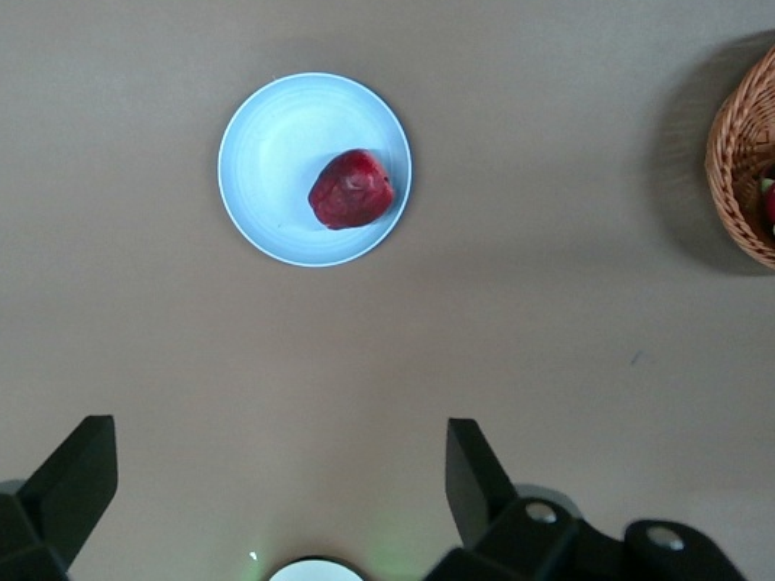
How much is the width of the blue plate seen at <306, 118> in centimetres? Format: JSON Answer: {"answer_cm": 19.7}
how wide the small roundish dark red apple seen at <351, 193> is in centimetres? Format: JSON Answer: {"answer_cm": 7.8}
